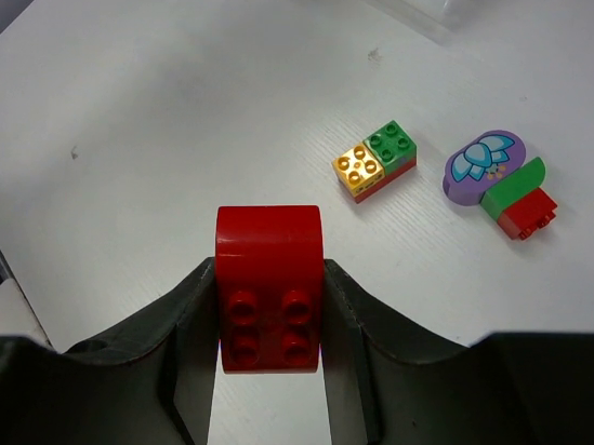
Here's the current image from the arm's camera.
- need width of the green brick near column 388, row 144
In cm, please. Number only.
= 3.1
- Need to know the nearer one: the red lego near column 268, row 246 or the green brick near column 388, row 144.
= red lego
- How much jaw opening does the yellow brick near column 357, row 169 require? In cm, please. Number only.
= 3.2
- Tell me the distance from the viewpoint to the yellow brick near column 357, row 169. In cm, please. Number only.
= 35.1
